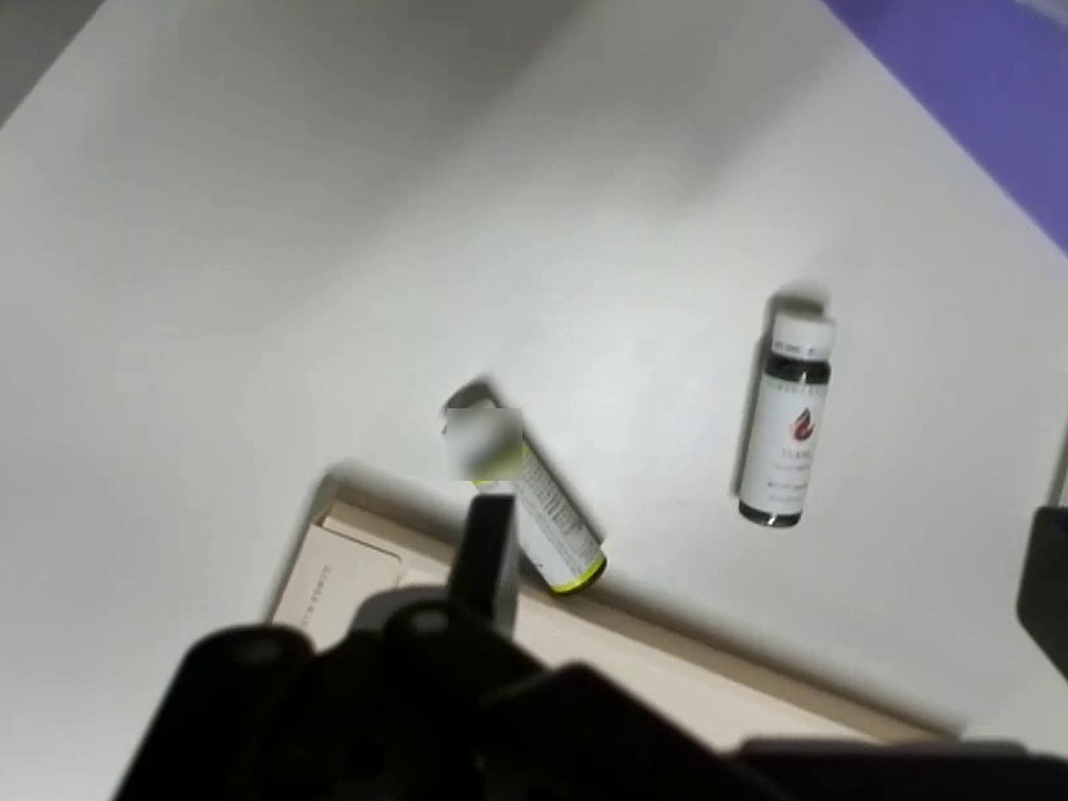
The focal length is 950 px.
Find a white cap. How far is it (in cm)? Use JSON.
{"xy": [804, 331], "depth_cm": 33.4}
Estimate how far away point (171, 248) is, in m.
0.328
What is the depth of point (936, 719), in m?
0.410
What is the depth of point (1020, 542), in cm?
38.7
